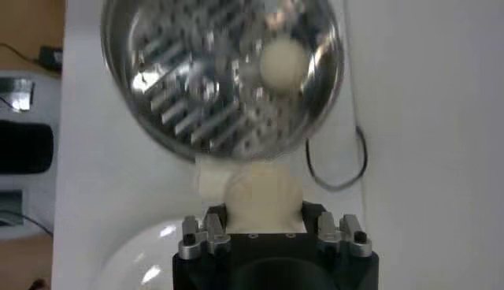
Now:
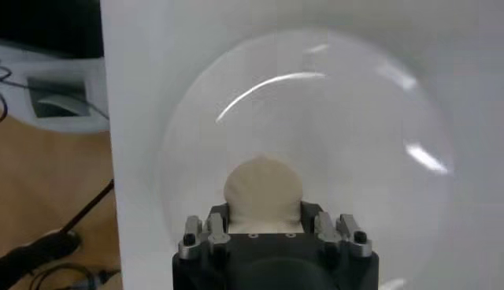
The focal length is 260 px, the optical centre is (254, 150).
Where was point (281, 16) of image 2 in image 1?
[173, 201]
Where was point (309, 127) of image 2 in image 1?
hidden
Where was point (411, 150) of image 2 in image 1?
hidden
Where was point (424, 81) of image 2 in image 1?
hidden
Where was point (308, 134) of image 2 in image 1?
hidden
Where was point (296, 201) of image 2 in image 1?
moved
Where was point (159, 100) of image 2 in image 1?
[91, 257]
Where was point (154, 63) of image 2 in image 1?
[90, 234]
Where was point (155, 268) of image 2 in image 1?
out of view
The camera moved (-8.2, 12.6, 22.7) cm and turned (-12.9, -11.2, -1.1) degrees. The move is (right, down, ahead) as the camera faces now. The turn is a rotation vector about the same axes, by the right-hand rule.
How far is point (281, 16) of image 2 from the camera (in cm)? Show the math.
Same point in image 1: (173, 201)
Lens distortion: small
Without the rotation = (173, 201) rotated by (12.9, 11.2, 1.1) degrees = (227, 140)
Parallax in y = 140 − 16 = 124 px
Pixels from centre = 140 − 150 = -10 px
Depth = (focal length × move down − pixels from centre × move ahead) / parallax = (260 × 12.6 − (-10) × 22.7) / 124 = (3276 − (-227)) / 124 = 3503 / 124 = 28.2 cm
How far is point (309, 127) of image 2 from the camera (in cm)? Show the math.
Same point in image 1: hidden, so can't triangulate
Depth ≈ 28.6 cm
